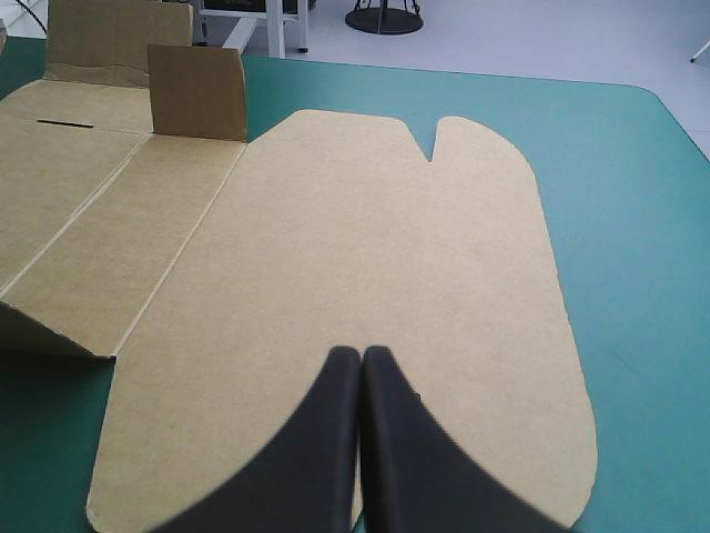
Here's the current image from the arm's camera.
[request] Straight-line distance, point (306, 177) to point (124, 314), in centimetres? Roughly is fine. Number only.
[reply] 21
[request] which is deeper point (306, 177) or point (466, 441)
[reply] point (306, 177)
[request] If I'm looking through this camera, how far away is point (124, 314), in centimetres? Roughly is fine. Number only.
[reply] 35
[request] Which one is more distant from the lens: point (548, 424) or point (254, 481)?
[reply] point (548, 424)
